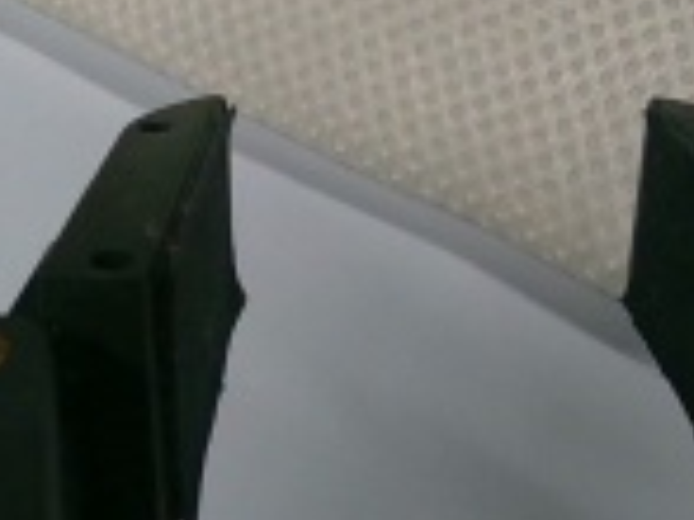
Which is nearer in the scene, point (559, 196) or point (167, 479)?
point (167, 479)

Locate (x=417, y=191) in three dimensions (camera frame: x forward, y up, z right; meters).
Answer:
(0.160, 0.011, 0.011)

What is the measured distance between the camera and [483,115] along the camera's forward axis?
0.512 feet

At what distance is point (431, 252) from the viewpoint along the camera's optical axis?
0.551 feet

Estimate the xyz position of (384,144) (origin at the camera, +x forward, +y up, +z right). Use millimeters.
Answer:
(160, 18, 6)

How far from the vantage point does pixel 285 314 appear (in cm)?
16.7

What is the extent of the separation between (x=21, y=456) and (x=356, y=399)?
0.327 feet

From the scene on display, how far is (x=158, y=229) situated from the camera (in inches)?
3.18

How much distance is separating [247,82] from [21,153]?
48 millimetres

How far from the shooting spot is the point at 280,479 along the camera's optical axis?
0.16 meters

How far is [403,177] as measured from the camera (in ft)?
0.52

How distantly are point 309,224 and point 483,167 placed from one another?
0.107ft

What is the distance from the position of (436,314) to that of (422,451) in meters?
0.02

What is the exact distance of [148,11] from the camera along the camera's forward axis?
171mm

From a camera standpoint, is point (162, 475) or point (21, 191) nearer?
point (162, 475)

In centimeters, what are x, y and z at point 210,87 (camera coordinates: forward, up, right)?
(16.8, 2.9, -2.3)

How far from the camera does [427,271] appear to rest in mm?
167

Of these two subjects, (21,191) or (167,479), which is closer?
(167,479)

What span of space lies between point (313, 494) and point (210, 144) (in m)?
0.07

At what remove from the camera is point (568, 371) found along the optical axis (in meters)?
0.16
